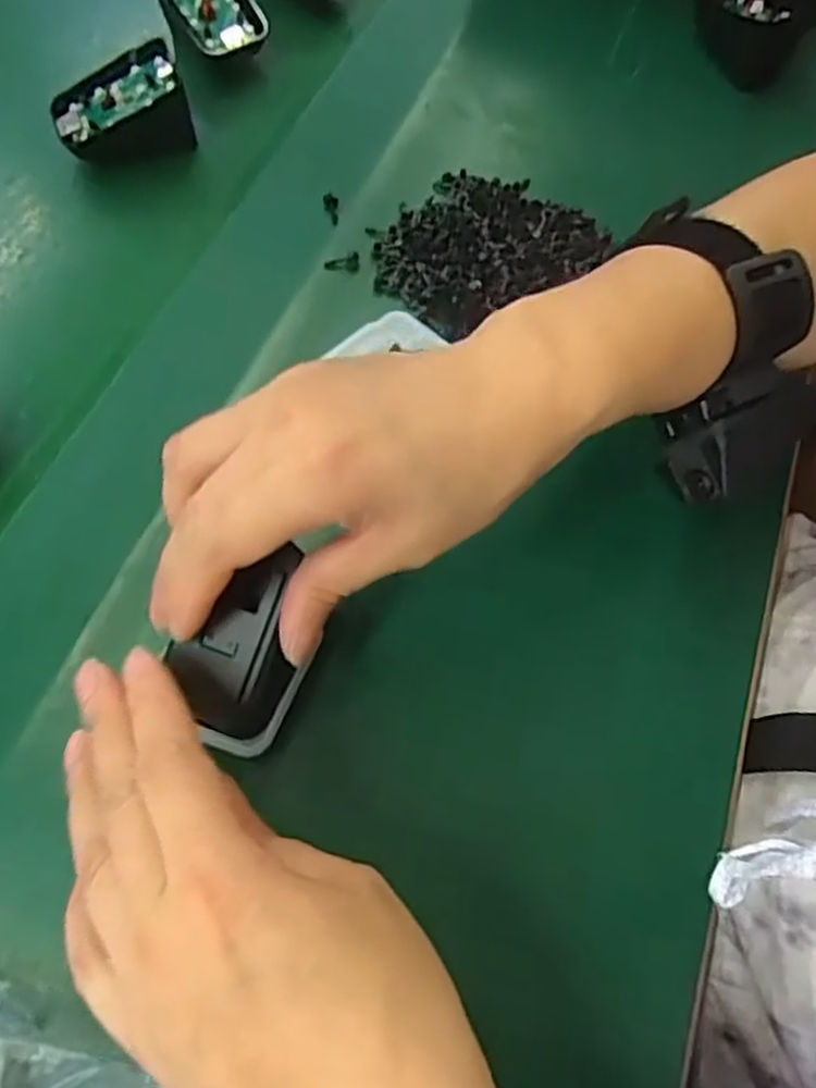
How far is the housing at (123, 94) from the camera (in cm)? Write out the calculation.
Edge pixels: (56, 131), (184, 89)
Real span ≈ 7.1 cm
Span in pixels = √((184 - 56)² + (131 - 89)²) = 135 px
Focal length ≈ 750 px
Distance from the camera = focal length · real span / span in pixels = 750 · 7.1 / 135 = 39.4 cm
